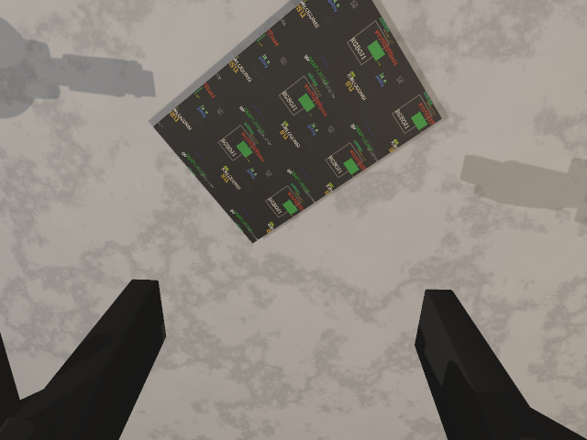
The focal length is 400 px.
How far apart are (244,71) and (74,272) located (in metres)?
0.291

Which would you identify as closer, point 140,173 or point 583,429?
point 140,173

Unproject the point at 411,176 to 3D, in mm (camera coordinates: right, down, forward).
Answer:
(110, -41, 378)

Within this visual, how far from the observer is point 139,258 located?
431 millimetres

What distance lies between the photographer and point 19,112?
374mm

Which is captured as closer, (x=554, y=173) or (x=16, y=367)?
(x=554, y=173)

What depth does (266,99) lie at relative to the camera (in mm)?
338

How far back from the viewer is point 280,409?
0.509 m

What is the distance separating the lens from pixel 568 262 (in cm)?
40.4

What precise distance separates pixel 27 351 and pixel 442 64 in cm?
55.8

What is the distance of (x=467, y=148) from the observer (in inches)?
14.33

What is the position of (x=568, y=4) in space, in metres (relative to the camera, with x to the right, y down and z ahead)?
(0.215, -0.169, 0.315)

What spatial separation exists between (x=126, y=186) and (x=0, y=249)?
170mm

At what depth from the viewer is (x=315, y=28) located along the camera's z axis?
315 mm

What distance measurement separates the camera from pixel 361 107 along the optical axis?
33.7cm

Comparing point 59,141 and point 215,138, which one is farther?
point 59,141

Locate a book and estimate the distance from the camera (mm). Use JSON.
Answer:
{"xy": [299, 113], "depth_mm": 341}

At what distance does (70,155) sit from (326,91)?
0.829 ft
